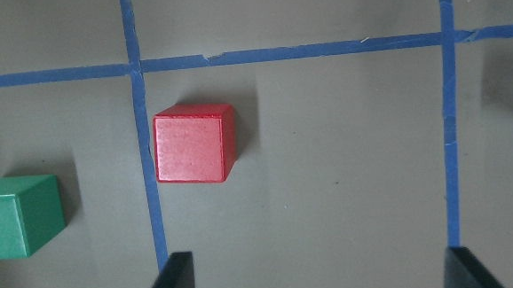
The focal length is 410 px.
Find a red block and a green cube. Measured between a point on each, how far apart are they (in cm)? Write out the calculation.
Red block: pixel (193, 136), depth ≈ 28.4 cm
Green cube: pixel (32, 220), depth ≈ 30.8 cm
Gap in the image plane ≈ 14.3 cm
Depth gap = 30.8 - 28.4 = 2.4 cm
Straight-line distance = √(gap in the image plane² + depth gap²) = √(14.3² + 2.4²) = 14.5 cm
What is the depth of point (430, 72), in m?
0.320
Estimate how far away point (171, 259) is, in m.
0.139
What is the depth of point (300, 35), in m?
0.318
